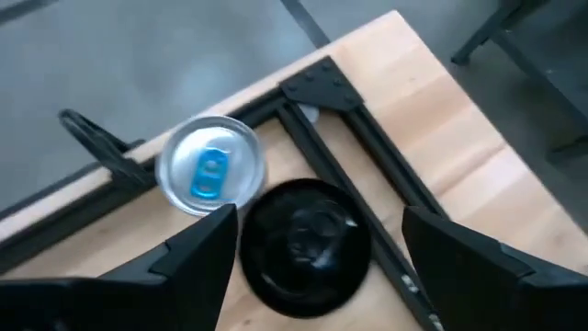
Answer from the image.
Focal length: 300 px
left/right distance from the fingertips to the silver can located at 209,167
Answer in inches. 2.2 inches to the left.
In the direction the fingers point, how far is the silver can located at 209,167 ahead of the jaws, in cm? 4.2 centimetres.
